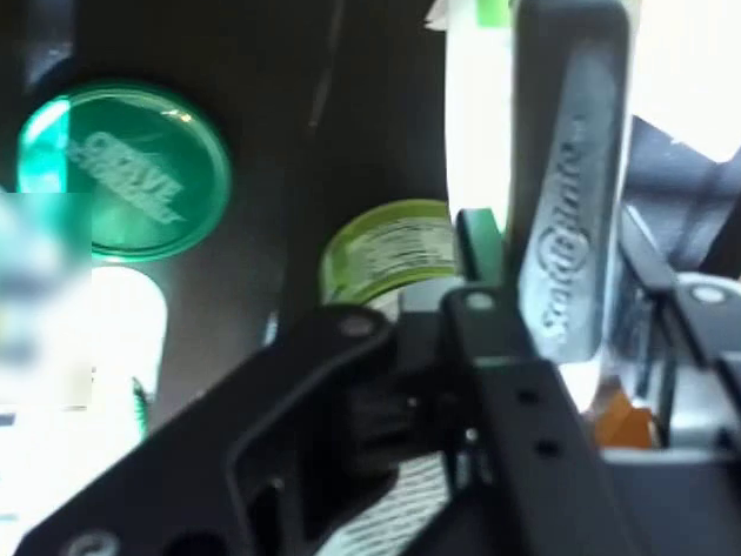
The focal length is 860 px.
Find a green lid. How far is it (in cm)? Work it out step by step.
Location: (119, 142)
Endpoints: (50, 101), (207, 234)
Apparent span = √((207 − 50)² + (234 − 101)²) = 206 px
Real span ≈ 8.7 cm
Depth = focal length × real span ÷ apparent span = 860 × 8.7 ÷ 206 = 36.3 cm
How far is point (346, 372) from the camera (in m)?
0.110
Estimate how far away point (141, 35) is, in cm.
33.7
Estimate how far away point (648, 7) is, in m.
0.356
